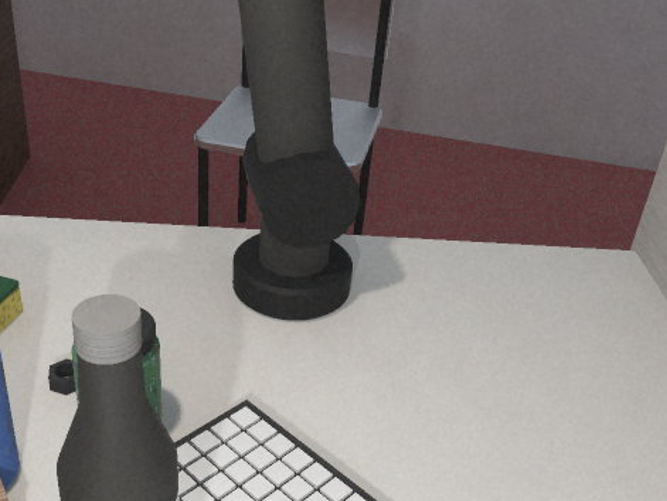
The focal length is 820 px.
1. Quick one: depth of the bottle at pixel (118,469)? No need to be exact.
~0.39 m.
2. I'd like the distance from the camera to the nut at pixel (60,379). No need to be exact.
~0.64 m.
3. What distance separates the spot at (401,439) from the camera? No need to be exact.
~0.64 m.
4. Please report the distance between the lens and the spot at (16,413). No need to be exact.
~0.62 m.
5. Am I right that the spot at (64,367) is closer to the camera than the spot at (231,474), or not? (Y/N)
N.
